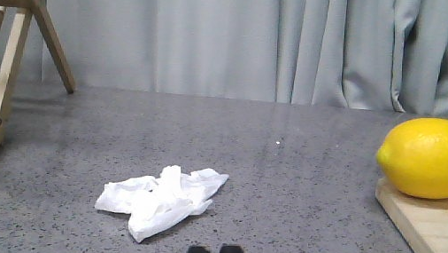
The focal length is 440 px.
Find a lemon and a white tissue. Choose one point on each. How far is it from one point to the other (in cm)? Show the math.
Lemon: at (432, 157), depth ≈ 32.6 cm
White tissue: at (157, 203), depth ≈ 31.3 cm
Offset across the image ≈ 20.5 cm
Depth offset = 32.6 − 31.3 = 1.3 cm
Total distance = √(offset across the image² + depth offset²) = √(20.5² + 1.3²) = 20.5 cm
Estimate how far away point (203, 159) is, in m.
0.455
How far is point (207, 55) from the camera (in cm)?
69.6
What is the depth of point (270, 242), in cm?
31.4
